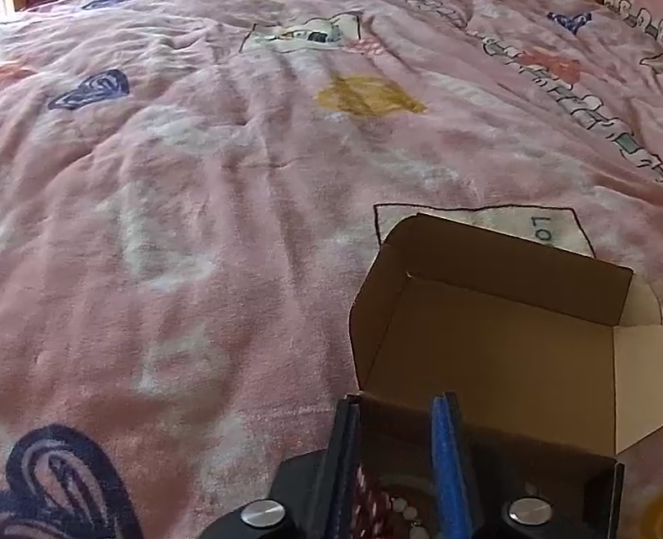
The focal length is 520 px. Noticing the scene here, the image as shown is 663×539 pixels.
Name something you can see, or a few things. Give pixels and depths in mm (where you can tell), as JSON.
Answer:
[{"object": "dark red bead bracelet", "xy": [377, 531]}, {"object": "pink patterned bedspread", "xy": [141, 218], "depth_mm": 417}, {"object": "open cardboard box", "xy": [511, 335], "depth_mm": 287}]

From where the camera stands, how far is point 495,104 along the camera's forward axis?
1.884 ft

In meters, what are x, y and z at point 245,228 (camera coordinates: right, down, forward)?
(-0.068, -0.032, 0.401)

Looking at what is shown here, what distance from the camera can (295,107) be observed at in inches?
21.95

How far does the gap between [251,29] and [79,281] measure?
58.8cm

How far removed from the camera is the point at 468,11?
0.929m

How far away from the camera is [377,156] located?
1.615 feet

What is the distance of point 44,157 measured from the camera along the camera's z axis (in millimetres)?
500

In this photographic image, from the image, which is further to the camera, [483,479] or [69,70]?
[69,70]

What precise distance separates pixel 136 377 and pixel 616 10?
1.196 m

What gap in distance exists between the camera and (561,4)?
37.37 inches

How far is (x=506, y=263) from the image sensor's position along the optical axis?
308 millimetres

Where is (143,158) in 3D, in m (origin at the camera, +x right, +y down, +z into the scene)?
(-0.188, -0.110, 0.484)

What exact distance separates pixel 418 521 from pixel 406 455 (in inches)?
1.51

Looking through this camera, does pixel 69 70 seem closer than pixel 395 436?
No

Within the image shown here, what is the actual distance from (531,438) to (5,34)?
1154 mm

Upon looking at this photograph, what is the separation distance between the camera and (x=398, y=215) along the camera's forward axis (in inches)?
16.67

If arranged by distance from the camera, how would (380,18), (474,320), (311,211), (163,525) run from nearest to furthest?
(163,525), (474,320), (311,211), (380,18)
